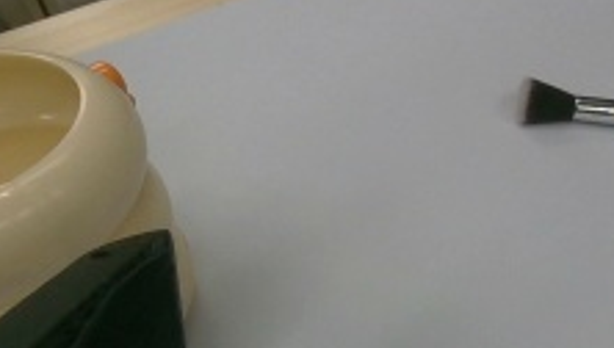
How far is the surface at x=51, y=302 located from the surface at x=228, y=48?
A: 6 cm B: 19 cm C: 34 cm D: 11 cm
Answer:
C
How far off is the surface at x=283, y=200 from whoever took this picture?
A: 30 cm B: 53 cm
Answer:
A
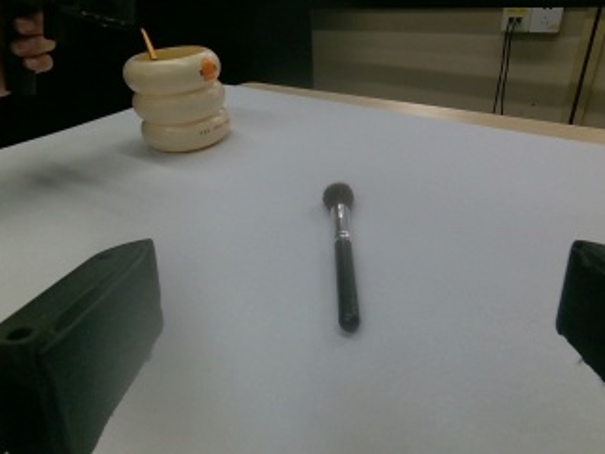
How far is the surface at x=197, y=57 located from the surface at x=445, y=407?
A: 104 cm B: 64 cm C: 39 cm D: 168 cm
Answer:
C
How far off is the surface at x=70, y=350 from whoever took this picture?
A: 13 cm B: 3 cm C: 6 cm
Answer:
C
